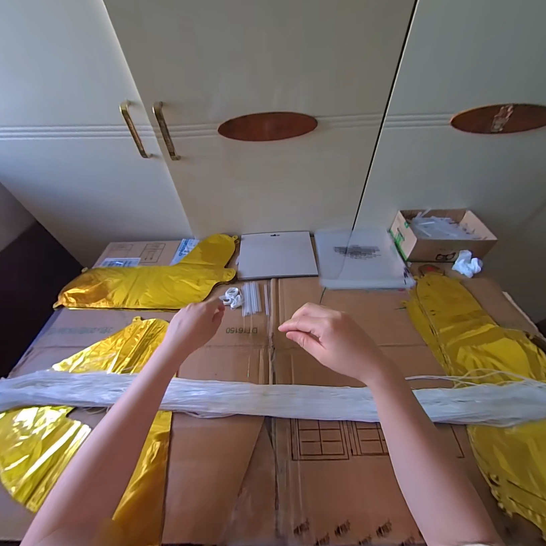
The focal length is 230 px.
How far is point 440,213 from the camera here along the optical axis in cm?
62.7

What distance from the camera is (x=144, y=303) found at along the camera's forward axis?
51.7 cm

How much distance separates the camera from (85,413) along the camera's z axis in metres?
0.386

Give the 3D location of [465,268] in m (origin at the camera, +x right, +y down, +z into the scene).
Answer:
(0.459, -0.011, 0.553)

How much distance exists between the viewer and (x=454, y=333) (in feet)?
1.450

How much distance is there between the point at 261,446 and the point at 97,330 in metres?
0.398

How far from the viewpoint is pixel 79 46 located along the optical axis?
783mm

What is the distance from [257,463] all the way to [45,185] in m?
0.941

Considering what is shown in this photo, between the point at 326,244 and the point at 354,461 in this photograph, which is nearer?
the point at 354,461

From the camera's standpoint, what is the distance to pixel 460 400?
1.179 feet

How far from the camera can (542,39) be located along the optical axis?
55.7 centimetres

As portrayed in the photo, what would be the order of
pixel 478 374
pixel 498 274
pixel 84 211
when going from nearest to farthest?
pixel 478 374, pixel 84 211, pixel 498 274

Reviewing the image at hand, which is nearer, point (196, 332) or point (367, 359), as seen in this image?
point (367, 359)

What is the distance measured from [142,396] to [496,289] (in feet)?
2.358

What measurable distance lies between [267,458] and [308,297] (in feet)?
0.965

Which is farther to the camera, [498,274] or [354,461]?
[498,274]

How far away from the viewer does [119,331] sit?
0.481 m

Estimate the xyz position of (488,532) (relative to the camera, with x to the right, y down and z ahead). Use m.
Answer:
(0.220, 0.264, 0.236)

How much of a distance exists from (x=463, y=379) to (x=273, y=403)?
0.330 meters

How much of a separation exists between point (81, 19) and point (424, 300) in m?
1.326

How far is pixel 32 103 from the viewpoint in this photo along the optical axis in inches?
28.76

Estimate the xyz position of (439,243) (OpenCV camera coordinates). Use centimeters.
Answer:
(39.6, -7.1, 55.1)

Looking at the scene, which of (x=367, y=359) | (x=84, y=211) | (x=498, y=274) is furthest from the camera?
(x=498, y=274)
